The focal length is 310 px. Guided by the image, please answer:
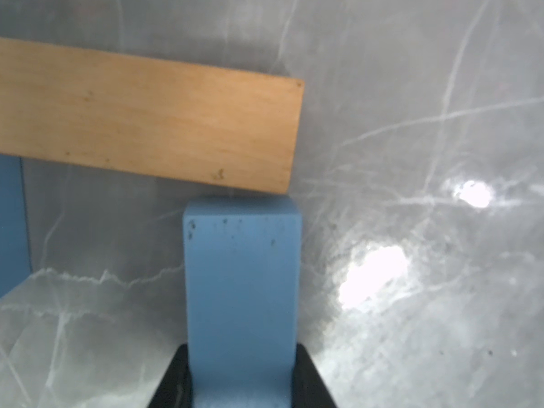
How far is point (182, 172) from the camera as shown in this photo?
0.070m

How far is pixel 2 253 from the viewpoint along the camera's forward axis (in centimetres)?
7.5

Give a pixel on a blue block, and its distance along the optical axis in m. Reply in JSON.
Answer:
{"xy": [241, 270], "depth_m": 0.075}

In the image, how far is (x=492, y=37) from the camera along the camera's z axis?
8.3cm

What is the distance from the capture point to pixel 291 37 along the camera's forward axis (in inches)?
3.05

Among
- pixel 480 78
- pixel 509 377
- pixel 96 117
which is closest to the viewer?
pixel 96 117

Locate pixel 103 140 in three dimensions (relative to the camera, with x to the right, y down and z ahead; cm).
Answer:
(-4.0, -1.4, 6.6)

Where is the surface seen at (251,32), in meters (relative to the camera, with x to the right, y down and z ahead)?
(-0.005, -0.040, 0.076)

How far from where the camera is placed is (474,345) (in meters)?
0.107

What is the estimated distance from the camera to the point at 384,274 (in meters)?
0.098

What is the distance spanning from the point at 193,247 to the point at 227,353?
0.029 m

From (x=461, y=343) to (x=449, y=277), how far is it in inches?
0.86

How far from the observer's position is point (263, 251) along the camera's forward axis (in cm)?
7.4

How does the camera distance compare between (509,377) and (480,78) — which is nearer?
(480,78)

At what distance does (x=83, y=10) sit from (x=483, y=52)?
0.101 m

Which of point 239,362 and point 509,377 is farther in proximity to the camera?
point 509,377

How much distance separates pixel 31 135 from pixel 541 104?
12.7cm

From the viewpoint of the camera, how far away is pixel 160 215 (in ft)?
0.283
